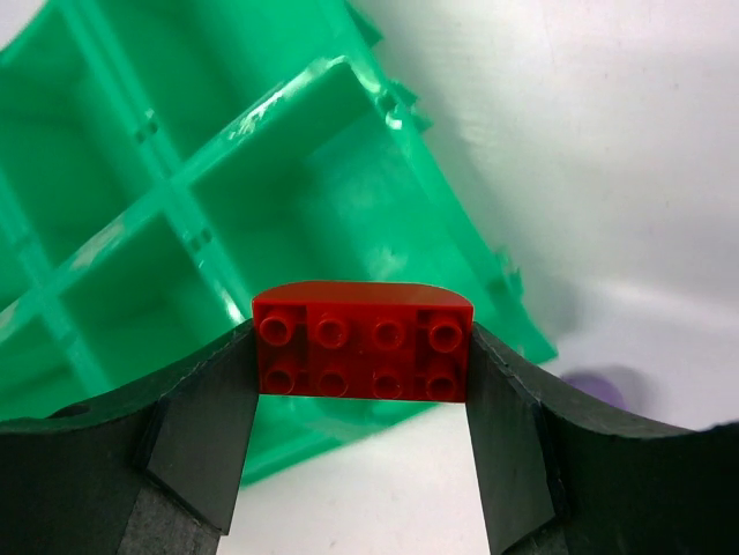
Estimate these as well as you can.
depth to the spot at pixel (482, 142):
10.1 inches.
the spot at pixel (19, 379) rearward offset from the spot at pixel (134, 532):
10.4 inches.
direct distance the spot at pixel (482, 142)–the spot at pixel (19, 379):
14.7 inches.
